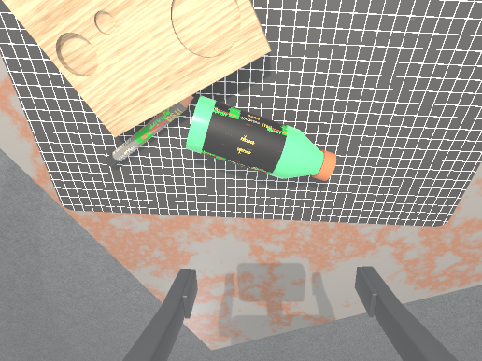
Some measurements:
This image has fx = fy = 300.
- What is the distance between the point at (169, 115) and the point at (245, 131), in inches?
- 3.3 in
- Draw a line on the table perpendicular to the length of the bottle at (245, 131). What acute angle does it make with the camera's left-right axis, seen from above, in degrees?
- 76°
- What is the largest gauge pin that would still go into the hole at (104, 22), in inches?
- 0.6 in
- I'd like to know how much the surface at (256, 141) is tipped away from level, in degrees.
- 27°
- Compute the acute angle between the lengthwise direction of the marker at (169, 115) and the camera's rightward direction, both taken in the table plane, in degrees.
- 37°
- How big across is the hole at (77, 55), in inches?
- 1.3 in
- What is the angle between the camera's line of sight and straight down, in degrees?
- 32°
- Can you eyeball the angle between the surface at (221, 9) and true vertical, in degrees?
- 90°
